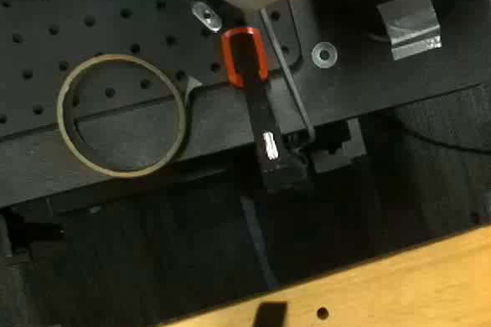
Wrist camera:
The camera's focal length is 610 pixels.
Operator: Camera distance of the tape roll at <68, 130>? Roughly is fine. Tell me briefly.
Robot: 41 cm or so.
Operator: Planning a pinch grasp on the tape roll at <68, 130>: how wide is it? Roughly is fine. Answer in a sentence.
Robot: I'd say 8 cm.
